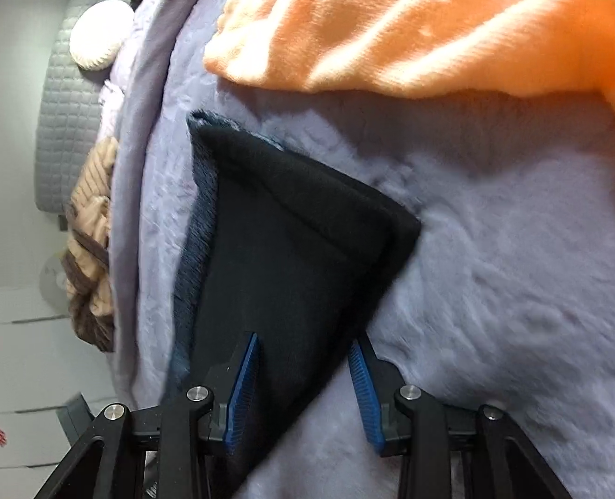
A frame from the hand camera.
camera distance: the surface at (453, 207) less than the surface at (117, 217)? (Y/N)
Y
What's the camera's distance to the surface at (488, 332)?
6.6 cm
how far past the surface at (210, 62) is the surface at (113, 214), depth-wise
19.0 cm
For the surface at (72, 163) and the surface at (493, 230), how much farther from the camera is the first?
109.2 cm
what is distance between the surface at (72, 163) and the surface at (113, 214)
140.4 cm
Find the real distance, not the image one, between the surface at (493, 230) and the surface at (117, 217).
41.1 cm
